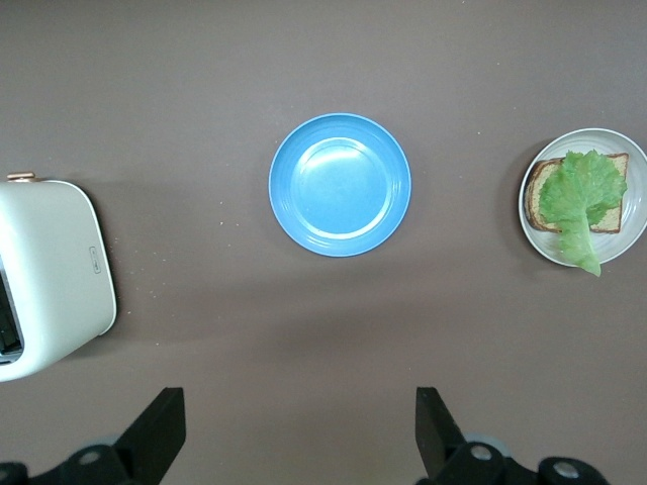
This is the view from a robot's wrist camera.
- width across the blue plate: 20 centimeters
- the green lettuce leaf or the toaster in front: the toaster
- depth to the blue plate: 56 centimeters
